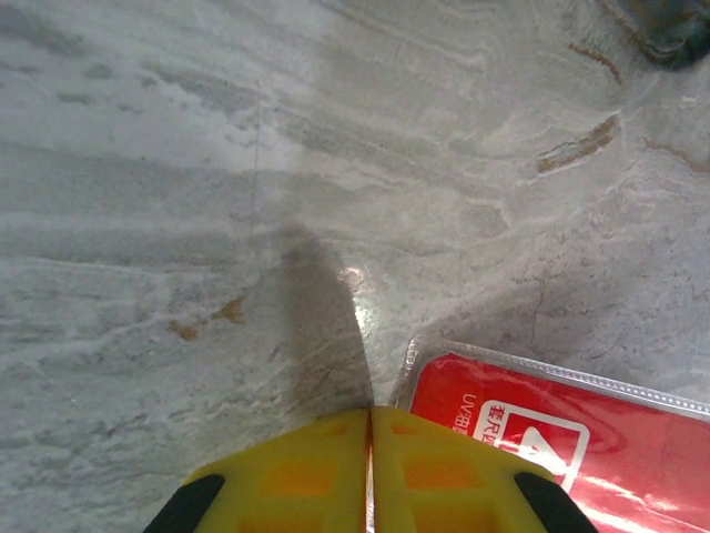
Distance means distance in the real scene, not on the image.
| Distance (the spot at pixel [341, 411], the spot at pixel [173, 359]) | 36 mm |
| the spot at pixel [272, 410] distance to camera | 81 mm |
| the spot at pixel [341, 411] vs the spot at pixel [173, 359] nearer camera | The spot at pixel [173, 359] |
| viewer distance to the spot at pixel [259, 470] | 66 mm |
